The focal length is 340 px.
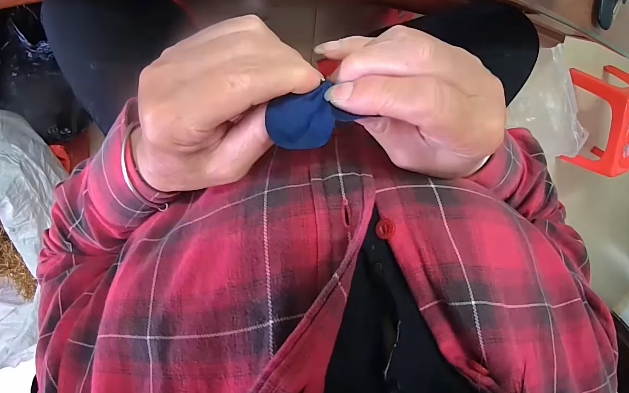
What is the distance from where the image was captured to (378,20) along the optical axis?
73.0 cm

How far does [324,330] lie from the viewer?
0.127 meters

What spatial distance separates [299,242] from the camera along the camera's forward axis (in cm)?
16.0

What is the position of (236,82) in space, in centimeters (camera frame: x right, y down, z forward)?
(-3.1, -4.5, 12.7)

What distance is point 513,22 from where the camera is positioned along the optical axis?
37.4 cm

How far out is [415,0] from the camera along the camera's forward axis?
48.9 centimetres

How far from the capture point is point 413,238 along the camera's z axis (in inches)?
6.78

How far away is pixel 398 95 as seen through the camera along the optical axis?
0.127 meters

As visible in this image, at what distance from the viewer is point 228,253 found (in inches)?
6.36

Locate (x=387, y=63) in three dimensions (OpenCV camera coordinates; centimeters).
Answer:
(3.1, -5.5, 13.2)

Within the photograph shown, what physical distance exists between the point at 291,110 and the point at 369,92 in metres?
0.037

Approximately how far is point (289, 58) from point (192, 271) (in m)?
0.113

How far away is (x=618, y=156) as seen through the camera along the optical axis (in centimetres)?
80.1

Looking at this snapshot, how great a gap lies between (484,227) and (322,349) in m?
0.112

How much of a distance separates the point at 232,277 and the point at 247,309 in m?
0.017

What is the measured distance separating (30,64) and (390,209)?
78.7 centimetres

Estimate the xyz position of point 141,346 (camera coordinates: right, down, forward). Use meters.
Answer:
(-0.085, 0.079, 0.144)
